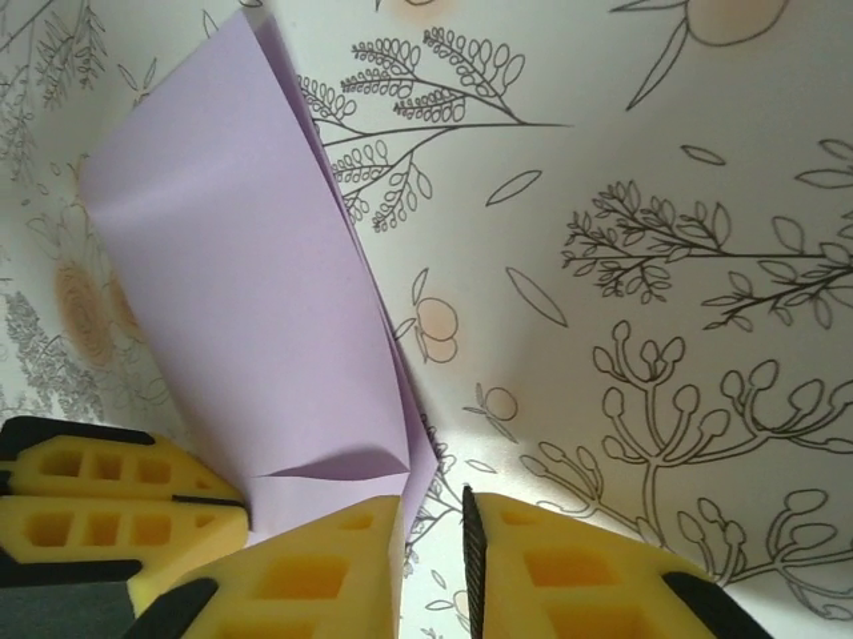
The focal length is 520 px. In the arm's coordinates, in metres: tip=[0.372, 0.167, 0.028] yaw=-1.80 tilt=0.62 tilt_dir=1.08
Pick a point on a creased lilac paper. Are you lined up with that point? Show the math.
Creased lilac paper: pixel (211, 203)
Spot straight below the gripper: (483, 472)
Gap right in the image ≈ -0.077 m
Gap up in the image ≈ 0.052 m
Image right, in the arm's axes = (cos(yaw), sin(yaw)) = (cos(-1.80), sin(-1.80)) = (-0.227, -0.974)
Image up, in the arm's axes = (-sin(yaw), cos(yaw)) = (0.974, -0.227)
Move = gap right × image right + gap up × image up = -0.077 × (-0.227, -0.974) + 0.052 × (0.974, -0.227) = (0.068, 0.063) m
Target = tip + move = (0.372, 0.167) + (0.068, 0.063) = (0.440, 0.230) m
Distance to move = √(0.068² + 0.063²) = 0.093 m
Lined up (within 0.02 m)? 0.093 ≥ 0.02, so no
